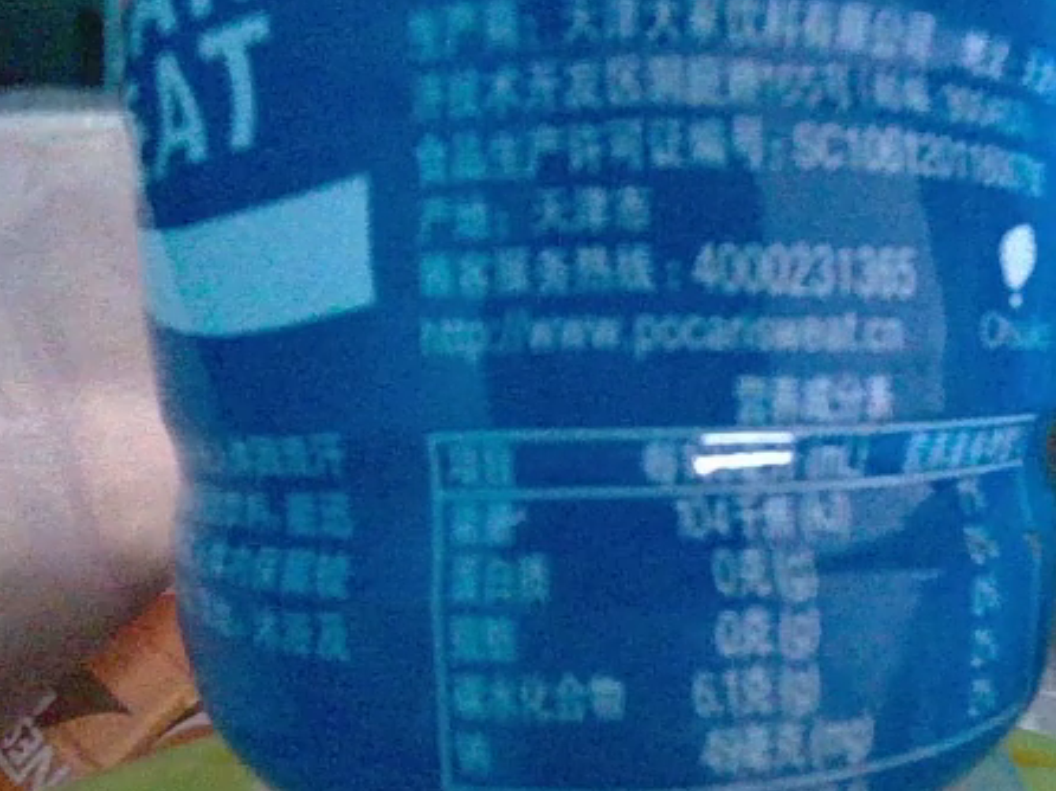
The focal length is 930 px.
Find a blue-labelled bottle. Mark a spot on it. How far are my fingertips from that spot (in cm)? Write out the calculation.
Where the fingertips would meet: at (623, 763), depth: about 9.3 cm
Blue-labelled bottle: at (612, 380), depth: about 5.1 cm
Forward = object depth - fingertip depth = 5.1 - 9.3 = -4.2 cm
Right of the fingertips: about -0.1 cm
Down from the fingertips: about -3.7 cm
Distance = sqrt(forward^2 + right^2 + down^2) = sqrt((-4.2)^2 + (-0.1)^2 + (-3.7)^2) = 5.6 cm
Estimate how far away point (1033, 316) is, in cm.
6.3
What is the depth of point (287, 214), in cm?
5.4
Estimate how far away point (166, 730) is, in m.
0.267
